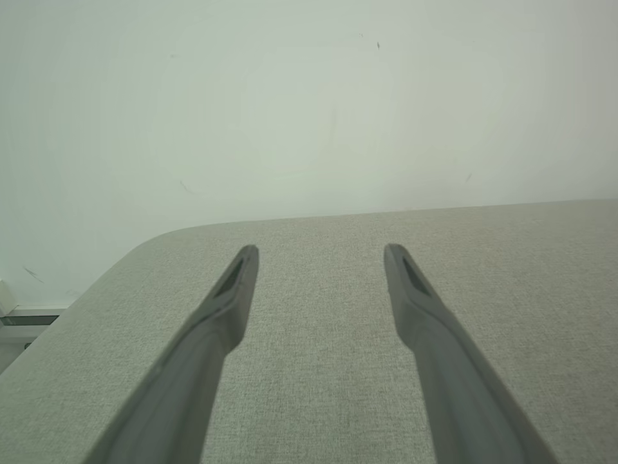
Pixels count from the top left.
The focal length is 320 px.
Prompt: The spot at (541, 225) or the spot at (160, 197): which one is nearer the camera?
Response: spot at (541, 225)

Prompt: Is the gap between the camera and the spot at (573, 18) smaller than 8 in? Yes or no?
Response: No

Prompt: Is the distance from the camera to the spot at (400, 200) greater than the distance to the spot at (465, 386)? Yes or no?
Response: Yes

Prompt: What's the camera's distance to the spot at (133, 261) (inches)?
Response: 17.6

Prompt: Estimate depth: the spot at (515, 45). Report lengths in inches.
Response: 21.1

